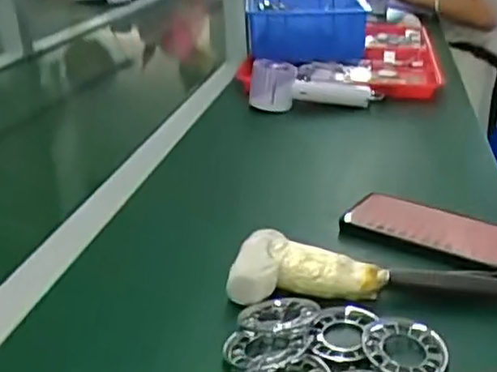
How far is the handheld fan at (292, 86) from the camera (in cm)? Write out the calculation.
Opposite edges: (250, 87), (383, 96)
True span ≈ 18.9 cm
Span in the image = √((383 − 250)² + (96 − 87)²) = 133 px
Focal length ≈ 630 px
Distance from the camera = focal length × true span ÷ span in the image = 630 × 18.9 ÷ 133 = 89.5 cm
